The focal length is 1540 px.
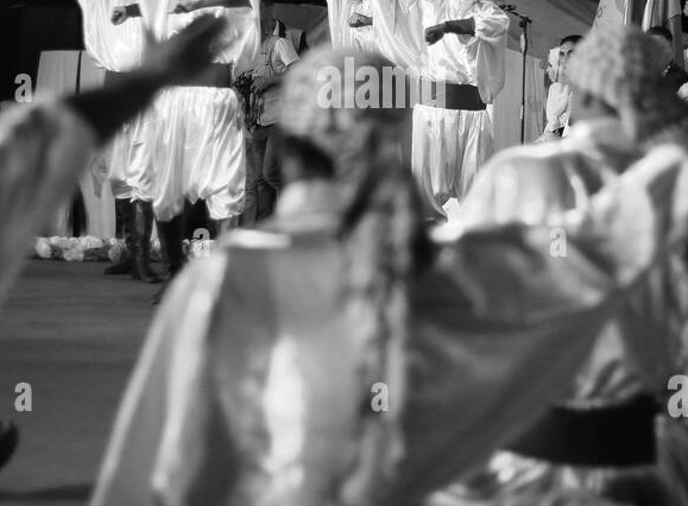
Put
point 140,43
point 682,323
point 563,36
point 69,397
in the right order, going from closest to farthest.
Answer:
1. point 682,323
2. point 69,397
3. point 140,43
4. point 563,36

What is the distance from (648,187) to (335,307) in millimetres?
563

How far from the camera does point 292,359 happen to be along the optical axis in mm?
2413

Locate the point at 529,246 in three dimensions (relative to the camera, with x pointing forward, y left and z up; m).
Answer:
(2.56, -0.31, 0.01)

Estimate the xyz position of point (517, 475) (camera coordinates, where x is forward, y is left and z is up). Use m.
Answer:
(3.09, -0.34, -0.44)

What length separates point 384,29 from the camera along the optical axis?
9.14m

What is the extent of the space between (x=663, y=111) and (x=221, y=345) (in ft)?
4.04

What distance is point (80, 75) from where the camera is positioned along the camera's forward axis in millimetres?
11549

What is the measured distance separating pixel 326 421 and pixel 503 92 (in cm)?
981

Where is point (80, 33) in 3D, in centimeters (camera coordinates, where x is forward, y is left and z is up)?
(1220, 210, 174)

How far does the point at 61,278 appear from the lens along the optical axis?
30.8 ft

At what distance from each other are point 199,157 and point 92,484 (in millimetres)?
4577

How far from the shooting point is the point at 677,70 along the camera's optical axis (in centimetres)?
895

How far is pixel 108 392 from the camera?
213 inches

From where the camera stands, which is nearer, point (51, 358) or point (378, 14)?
point (51, 358)

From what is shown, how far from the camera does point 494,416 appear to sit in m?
2.62

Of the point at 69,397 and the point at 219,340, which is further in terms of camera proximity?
the point at 69,397

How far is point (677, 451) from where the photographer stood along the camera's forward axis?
3804 mm

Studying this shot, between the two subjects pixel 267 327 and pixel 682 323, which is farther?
pixel 682 323

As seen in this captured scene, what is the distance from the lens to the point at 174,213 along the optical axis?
8570 mm

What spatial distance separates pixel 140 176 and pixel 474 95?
81.3 inches

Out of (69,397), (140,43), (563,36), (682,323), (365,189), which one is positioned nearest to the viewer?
(365,189)

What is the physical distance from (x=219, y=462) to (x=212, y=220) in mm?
6743
